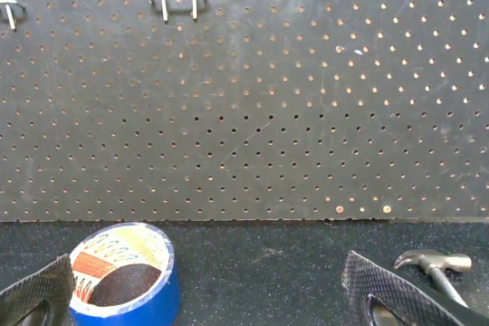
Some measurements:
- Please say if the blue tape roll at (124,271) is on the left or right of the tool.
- It's left for the blue tape roll at (124,271).
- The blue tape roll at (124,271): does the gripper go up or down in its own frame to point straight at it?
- Shift down.
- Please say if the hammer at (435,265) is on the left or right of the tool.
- It's right for the hammer at (435,265).
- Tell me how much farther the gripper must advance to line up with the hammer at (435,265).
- About 11.7 centimeters.
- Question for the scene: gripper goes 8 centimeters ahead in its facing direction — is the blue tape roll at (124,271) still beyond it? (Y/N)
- Y
